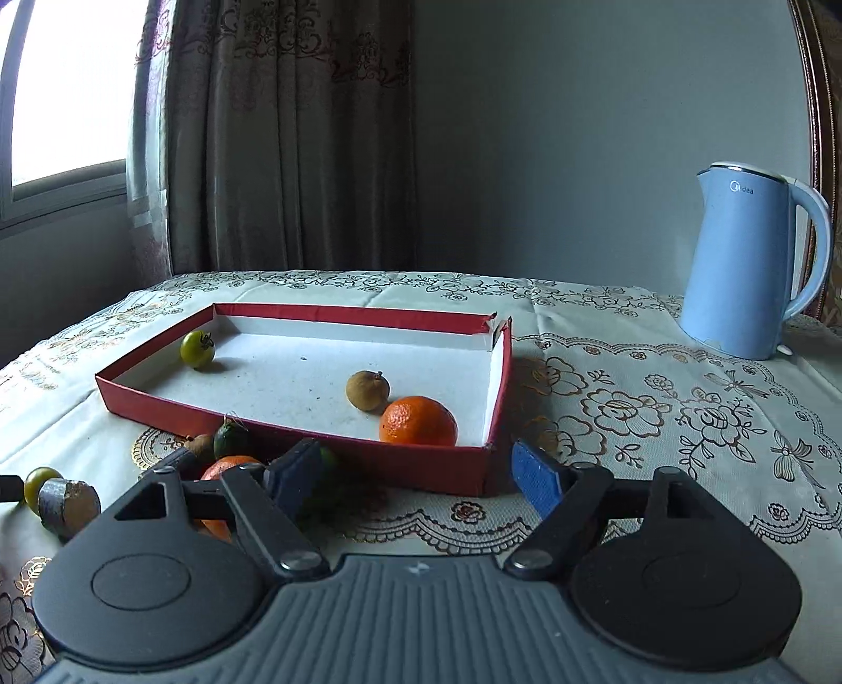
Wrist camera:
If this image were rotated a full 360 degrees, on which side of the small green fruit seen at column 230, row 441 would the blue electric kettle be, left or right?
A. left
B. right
B

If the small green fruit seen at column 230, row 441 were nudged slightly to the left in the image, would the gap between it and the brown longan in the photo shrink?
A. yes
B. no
B

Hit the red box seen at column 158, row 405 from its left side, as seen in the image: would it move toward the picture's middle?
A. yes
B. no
A

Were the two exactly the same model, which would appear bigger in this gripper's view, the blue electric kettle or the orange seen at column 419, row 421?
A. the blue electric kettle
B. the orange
B

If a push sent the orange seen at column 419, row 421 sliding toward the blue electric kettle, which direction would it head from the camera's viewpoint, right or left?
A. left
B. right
B

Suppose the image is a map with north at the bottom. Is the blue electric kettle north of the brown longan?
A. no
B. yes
A

